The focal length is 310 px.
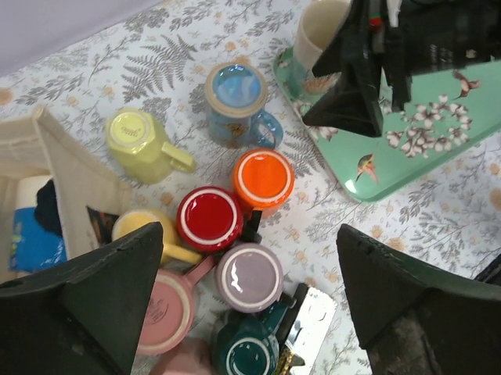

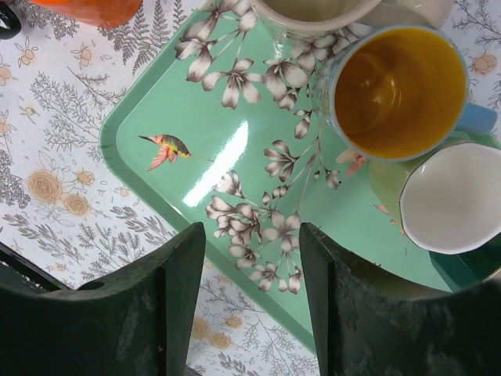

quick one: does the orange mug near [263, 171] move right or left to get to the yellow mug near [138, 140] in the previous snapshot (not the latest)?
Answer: left
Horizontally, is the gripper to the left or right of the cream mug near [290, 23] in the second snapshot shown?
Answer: left
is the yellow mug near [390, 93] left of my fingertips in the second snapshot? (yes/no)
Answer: no
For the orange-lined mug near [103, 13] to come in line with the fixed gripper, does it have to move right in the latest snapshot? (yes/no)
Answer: yes
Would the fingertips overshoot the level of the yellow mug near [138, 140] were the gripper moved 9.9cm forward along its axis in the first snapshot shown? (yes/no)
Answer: no
